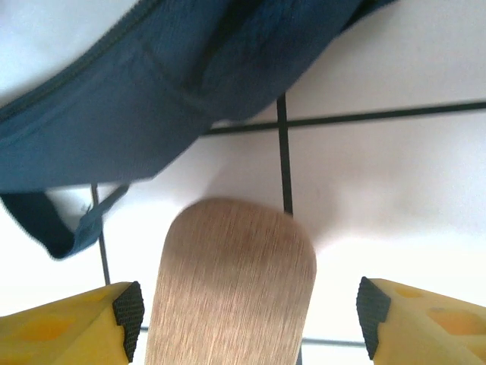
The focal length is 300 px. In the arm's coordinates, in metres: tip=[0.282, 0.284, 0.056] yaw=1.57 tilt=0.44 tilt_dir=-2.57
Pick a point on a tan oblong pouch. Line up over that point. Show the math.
Tan oblong pouch: pixel (231, 281)
Where the gripper would land: (262, 271)
Offset right in the image ≈ -0.012 m
Offset up in the image ≈ -0.005 m
Image right, in the arm's axes = (cos(yaw), sin(yaw)) = (cos(1.57), sin(1.57)) = (0.001, 1.000)
Image up, in the arm's axes = (-sin(yaw), cos(yaw)) = (-1.000, 0.001)
Move = offset right × image right + offset up × image up = -0.012 × (0.001, 1.000) + (-0.005) × (-1.000, 0.001) = (0.005, -0.012) m
New position = tip + move = (0.282, 0.284) + (0.005, -0.012) = (0.287, 0.272) m
Length of the move = √(0.005² + (-0.012)²) = 0.013 m
Lined up before the move (within 0.02 m)? 0.013 < 0.02, so yes
